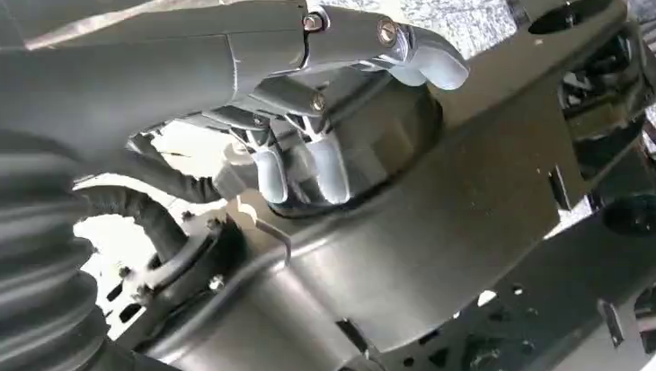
The estimated depth of point [497, 144] from the camera is 7.6 inches.
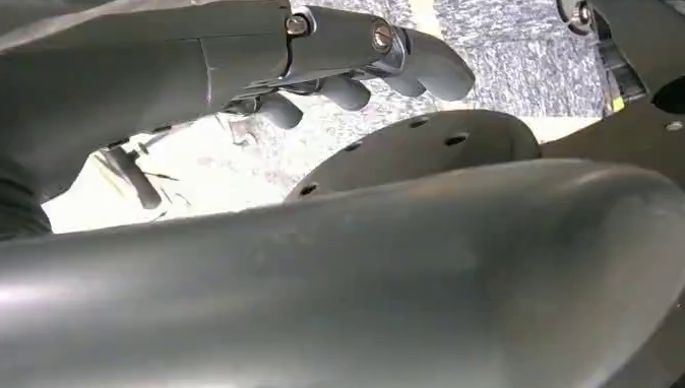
The estimated depth of point [511, 29] from the camera is 26.5 inches.
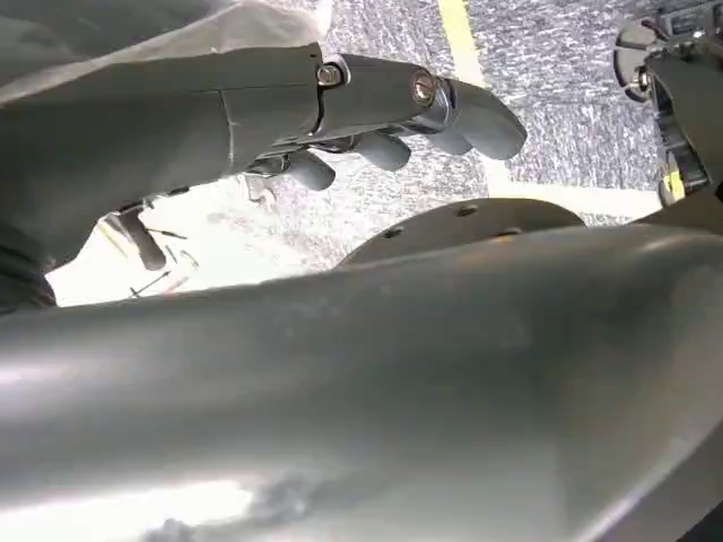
The estimated depth of point [558, 24] from the camera is 24.3 inches.
